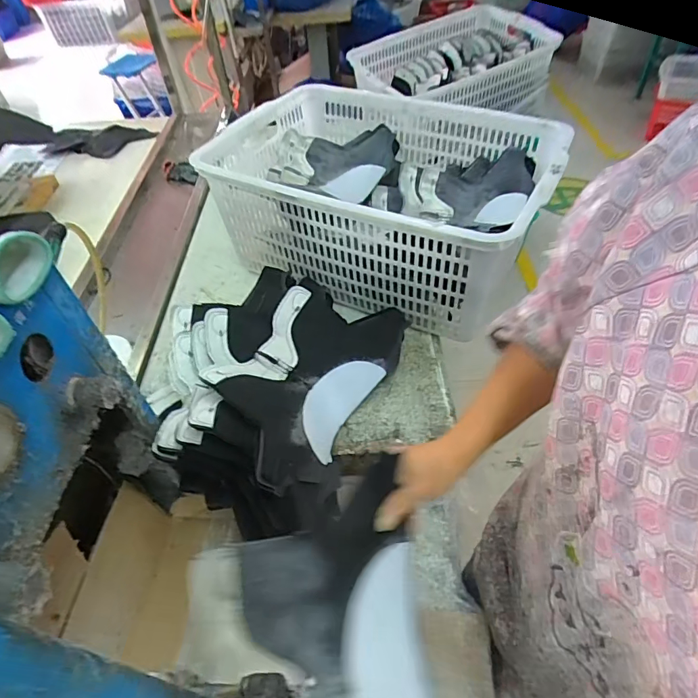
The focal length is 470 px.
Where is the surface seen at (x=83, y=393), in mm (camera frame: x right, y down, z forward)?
(-232, 39, 408)

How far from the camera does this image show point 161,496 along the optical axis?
0.669 meters

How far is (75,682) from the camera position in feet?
0.405

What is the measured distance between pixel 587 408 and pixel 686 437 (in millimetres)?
79

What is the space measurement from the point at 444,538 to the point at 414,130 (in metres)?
0.774

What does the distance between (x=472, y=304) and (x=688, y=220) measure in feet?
1.700

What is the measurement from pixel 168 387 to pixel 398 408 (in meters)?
0.357

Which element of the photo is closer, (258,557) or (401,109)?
(258,557)

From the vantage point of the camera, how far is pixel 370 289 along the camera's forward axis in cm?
79.4

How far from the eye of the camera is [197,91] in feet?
6.759

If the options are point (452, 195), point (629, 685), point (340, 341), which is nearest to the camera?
point (629, 685)

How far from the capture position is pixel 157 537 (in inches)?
26.17

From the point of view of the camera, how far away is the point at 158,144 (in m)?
1.453

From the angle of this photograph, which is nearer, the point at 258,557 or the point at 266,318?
the point at 258,557

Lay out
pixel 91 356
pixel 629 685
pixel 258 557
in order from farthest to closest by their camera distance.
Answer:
pixel 91 356
pixel 258 557
pixel 629 685

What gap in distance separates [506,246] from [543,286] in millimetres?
200

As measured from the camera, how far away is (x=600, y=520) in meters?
0.263

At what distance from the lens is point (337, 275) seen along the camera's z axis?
0.806m

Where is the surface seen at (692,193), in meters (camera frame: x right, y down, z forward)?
(0.162, -0.073, 0.220)

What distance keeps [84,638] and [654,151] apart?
0.683 m

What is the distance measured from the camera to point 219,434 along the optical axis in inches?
21.88

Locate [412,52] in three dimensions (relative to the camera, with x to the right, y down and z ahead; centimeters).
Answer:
(25.5, -118.4, 186.4)

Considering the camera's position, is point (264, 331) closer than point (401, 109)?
Yes
